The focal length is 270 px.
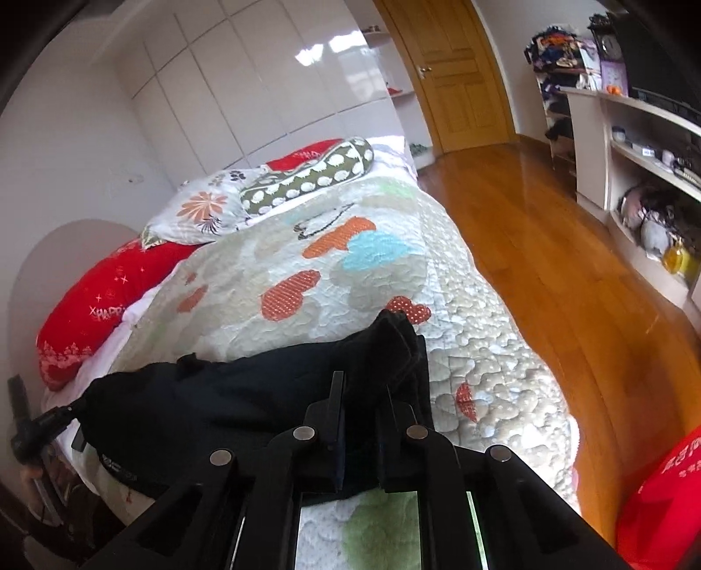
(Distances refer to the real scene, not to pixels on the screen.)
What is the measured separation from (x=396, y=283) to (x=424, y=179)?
204.0 centimetres

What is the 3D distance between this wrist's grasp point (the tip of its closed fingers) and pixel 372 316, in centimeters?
14.1

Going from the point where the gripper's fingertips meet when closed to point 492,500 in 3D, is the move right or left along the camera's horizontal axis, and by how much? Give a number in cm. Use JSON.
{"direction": "right", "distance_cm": 3.6}

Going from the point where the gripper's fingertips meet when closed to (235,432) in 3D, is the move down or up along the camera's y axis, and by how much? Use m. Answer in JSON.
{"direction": "down", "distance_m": 0.063}

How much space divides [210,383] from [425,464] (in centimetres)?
23.8

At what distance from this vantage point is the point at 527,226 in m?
1.09

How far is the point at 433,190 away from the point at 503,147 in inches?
52.22

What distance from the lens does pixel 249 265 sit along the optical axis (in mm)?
497

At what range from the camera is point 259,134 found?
1784 millimetres

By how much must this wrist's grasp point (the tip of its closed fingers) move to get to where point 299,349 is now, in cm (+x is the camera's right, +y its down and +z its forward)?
(-4.9, -0.2, 11.3)

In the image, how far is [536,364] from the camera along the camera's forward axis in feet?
0.64

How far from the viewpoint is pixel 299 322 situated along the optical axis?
30.1cm

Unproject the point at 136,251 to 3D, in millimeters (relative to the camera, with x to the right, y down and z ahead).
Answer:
(-788, -219, 740)

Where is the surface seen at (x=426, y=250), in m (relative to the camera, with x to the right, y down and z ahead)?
(0.098, -0.081, 0.342)

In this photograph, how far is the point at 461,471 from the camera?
5.9 cm

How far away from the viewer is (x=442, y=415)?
16.9cm

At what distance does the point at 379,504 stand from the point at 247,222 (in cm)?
79.6

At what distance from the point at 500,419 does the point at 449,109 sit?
2.94 m

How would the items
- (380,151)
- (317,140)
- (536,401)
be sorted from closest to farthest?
1. (536,401)
2. (380,151)
3. (317,140)

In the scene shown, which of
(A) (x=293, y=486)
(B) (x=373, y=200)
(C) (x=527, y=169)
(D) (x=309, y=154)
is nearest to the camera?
(A) (x=293, y=486)

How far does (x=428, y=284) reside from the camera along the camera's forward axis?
0.946 feet

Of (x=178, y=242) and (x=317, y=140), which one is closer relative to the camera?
(x=178, y=242)

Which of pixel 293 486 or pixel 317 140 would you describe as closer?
pixel 293 486

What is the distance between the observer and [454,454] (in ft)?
0.22

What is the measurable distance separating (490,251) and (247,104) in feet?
6.85

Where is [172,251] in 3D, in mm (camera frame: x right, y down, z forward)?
(-645, -214, 798)

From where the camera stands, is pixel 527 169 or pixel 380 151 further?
pixel 527 169
